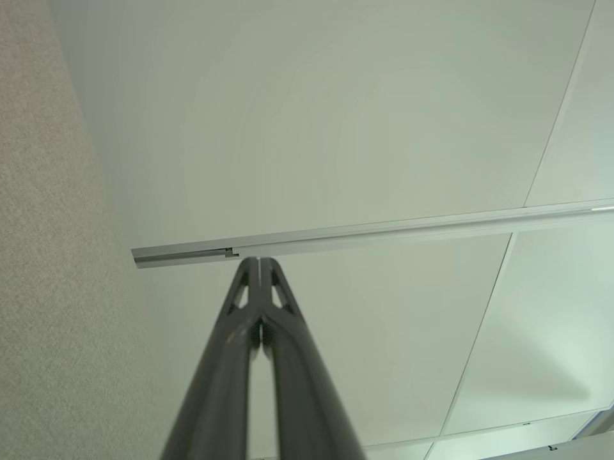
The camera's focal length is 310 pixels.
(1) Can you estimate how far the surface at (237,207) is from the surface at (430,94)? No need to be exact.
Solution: 47 centimetres
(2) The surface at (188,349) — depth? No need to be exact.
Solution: 88 centimetres
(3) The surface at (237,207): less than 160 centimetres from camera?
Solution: Yes
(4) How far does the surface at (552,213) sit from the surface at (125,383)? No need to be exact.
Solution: 104 centimetres
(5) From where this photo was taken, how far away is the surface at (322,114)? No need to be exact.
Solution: 66 centimetres
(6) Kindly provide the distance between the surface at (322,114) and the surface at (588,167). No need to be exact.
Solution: 69 centimetres
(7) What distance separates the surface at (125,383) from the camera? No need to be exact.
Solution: 32 centimetres
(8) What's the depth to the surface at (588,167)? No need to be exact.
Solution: 84 centimetres
